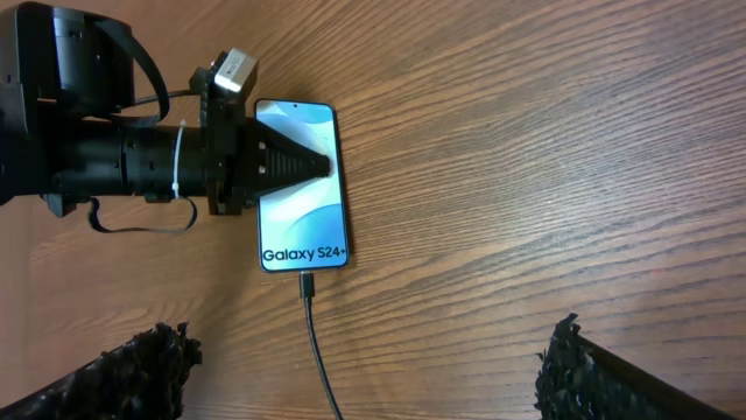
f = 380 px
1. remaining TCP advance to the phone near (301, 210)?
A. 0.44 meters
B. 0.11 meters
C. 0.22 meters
C
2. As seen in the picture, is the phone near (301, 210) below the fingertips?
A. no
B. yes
A
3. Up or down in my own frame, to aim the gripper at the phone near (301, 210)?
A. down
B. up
A
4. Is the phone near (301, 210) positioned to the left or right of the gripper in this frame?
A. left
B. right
A
